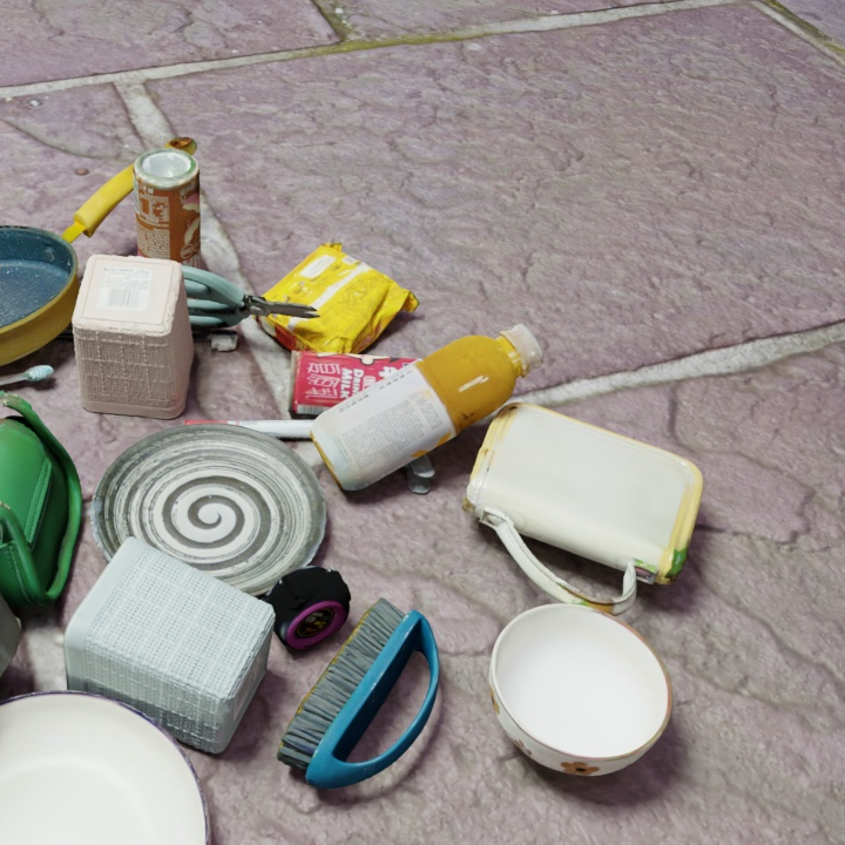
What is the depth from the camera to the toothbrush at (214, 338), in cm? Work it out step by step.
Edge pixels: (54, 338), (240, 338)
Actual span parallel to the image plane ≈ 16.7 cm
Span in pixels = 240 − 54 = 186 px
Focal length ≈ 1080 px
Distance from the camera = focal length × actual span ÷ span in pixels = 1080 × 16.7 ÷ 186 = 97.0 cm
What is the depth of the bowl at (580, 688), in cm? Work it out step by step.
Edge pixels: (489, 686), (671, 686)
Actual span parallel to the image plane ≈ 11.8 cm
Span in pixels = 671 − 489 = 182 px
Distance from the camera = focal length × actual span ÷ span in pixels = 1080 × 11.8 ÷ 182 = 70.0 cm
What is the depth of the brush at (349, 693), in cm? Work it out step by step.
Edge pixels: (425, 618), (308, 783)
Actual span parallel to the image plane ≈ 13.2 cm
Span in pixels = √((425 − 308)² + (783 − 618)²) = 202 px
Distance from the camera = focal length × actual span ÷ span in pixels = 1080 × 13.2 ÷ 202 = 70.6 cm
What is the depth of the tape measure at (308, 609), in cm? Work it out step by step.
Edge pixels: (274, 630), (347, 585)
Actual span parallel to the image plane ≈ 6.0 cm
Span in pixels = √((347 − 274)² + (630 − 585)²) = 86 px
Distance from the camera = focal length × actual span ÷ span in pixels = 1080 × 6.0 ÷ 86 = 75.3 cm
